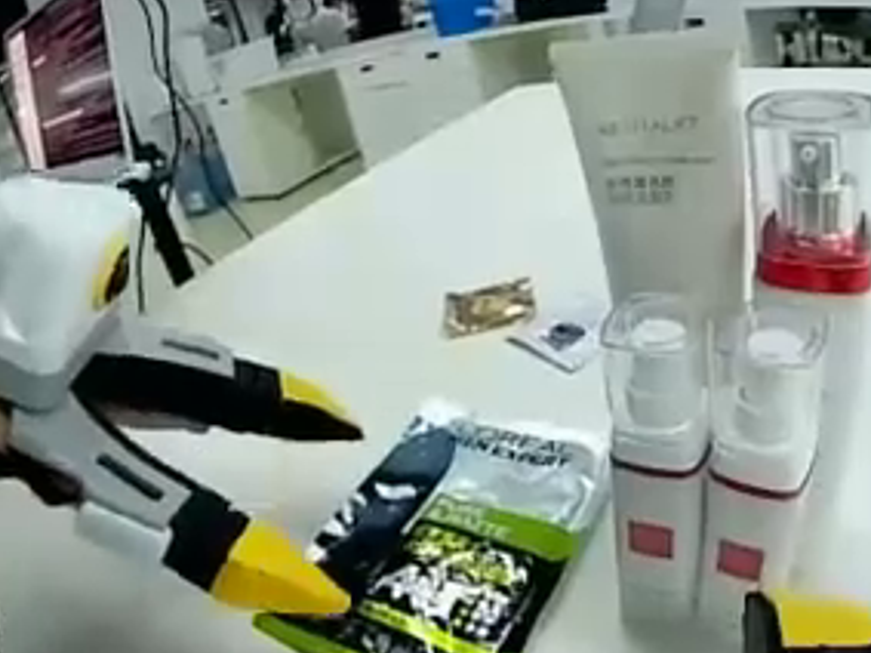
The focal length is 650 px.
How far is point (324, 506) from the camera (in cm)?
32.2
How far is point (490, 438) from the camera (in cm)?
32.4
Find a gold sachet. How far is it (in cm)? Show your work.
Position in the image: (490, 303)
Edges: (445, 316), (532, 299)
Size in the image = sqrt((532 - 445)^2 + (316 - 299)^2) = 89 px
True size ≈ 6.3 cm
Distance = focal length * true size / size in the image = 650 * 6.3 / 89 = 46.0 cm
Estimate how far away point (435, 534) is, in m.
0.27
